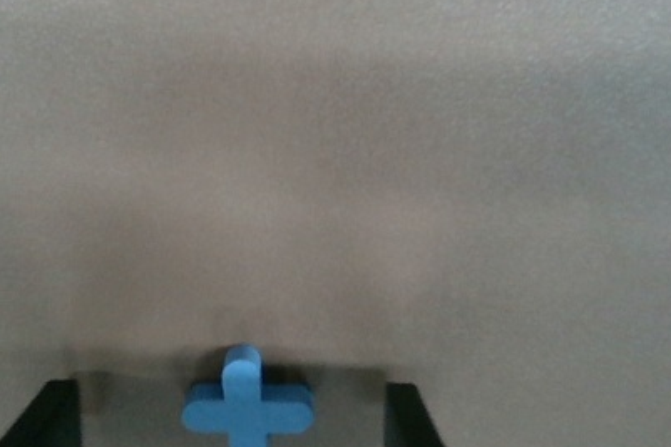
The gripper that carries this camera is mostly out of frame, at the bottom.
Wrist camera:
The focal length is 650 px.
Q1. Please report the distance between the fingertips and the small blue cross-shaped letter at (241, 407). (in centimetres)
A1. 2.3

